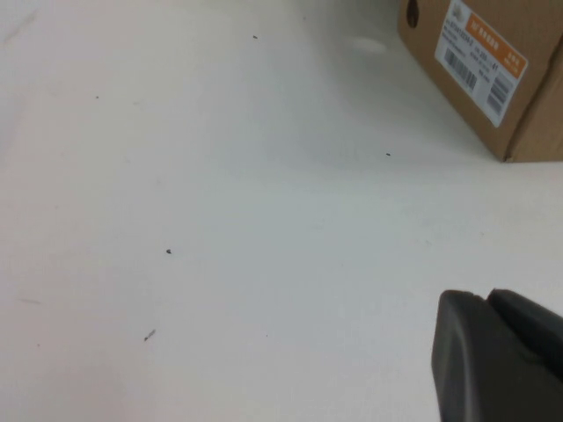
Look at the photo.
[INFO] the spot at pixel (364,409) or the spot at pixel (310,149) nearer camera: spot at pixel (364,409)
[INFO] nearer to lens (the spot at pixel (515,192) / the spot at pixel (299,69)): spot at pixel (515,192)
[INFO] the spot at pixel (447,158)-the spot at pixel (370,309) closer to camera: spot at pixel (370,309)
[INFO] depth to the spot at pixel (110,124) (cm): 35
[INFO] straight-line distance the spot at pixel (447,158) to the spot at pixel (370,309) (cm): 15
[INFO] the spot at pixel (299,69) to the spot at pixel (310,149) straight line (cm): 11
